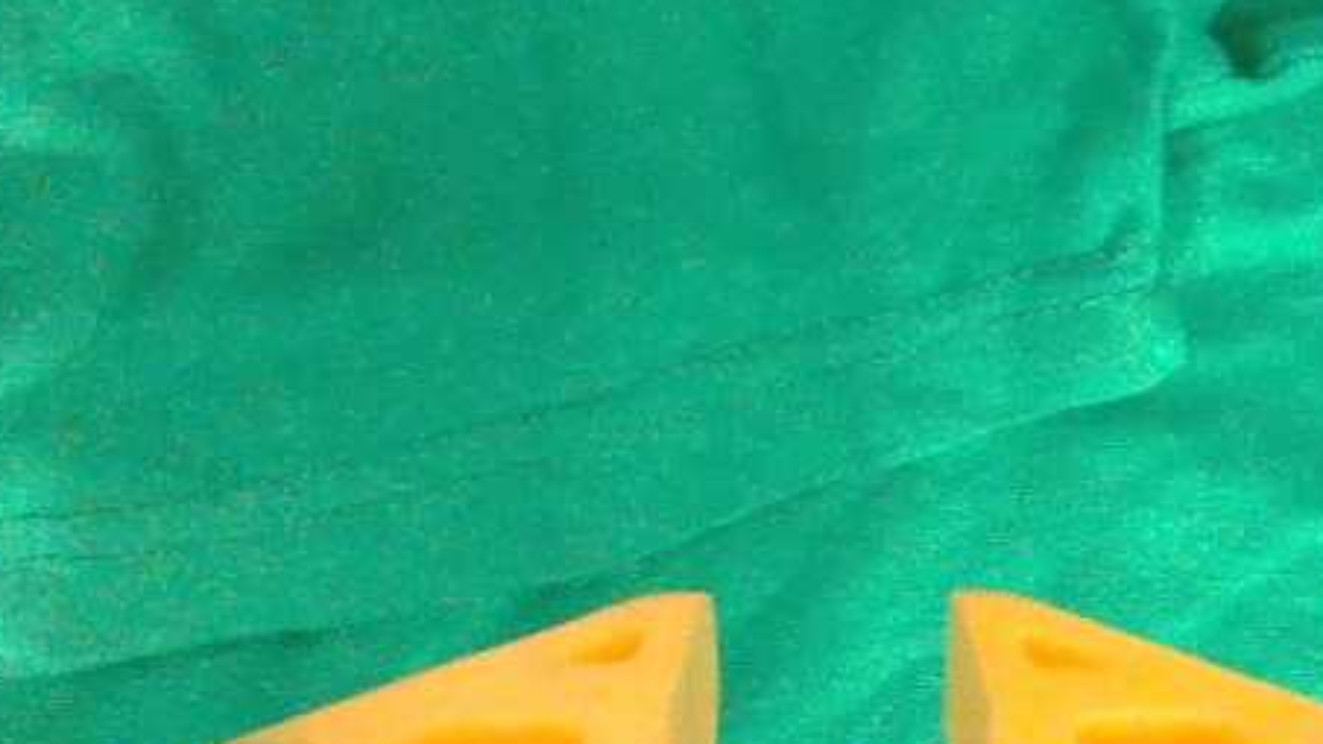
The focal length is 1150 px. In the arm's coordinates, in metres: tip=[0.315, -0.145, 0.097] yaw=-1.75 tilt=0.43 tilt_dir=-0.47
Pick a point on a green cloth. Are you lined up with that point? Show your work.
Green cloth: at (847, 77)
Where the gripper would land: (759, 438)
Gap right in the image ~ 0.013 m
Gap up in the image ~ 0.053 m
Image right, in the arm's axes = (cos(yaw), sin(yaw)) = (cos(-1.75), sin(-1.75)) = (-0.178, -0.984)
Image up, in the arm's axes = (-sin(yaw), cos(yaw)) = (0.984, -0.178)
Move = gap right * image right + gap up * image up = 0.013 * (-0.178, -0.984) + 0.053 * (0.984, -0.178) = (0.050, -0.022) m
Target = tip + move = (0.315, -0.145) + (0.050, -0.022) = (0.365, -0.167) m
Length of the move = sqrt(0.050**2 + (-0.022)**2) = 0.055 m
Lined up (within 0.02 m)? 0.055 >= 0.02, so no
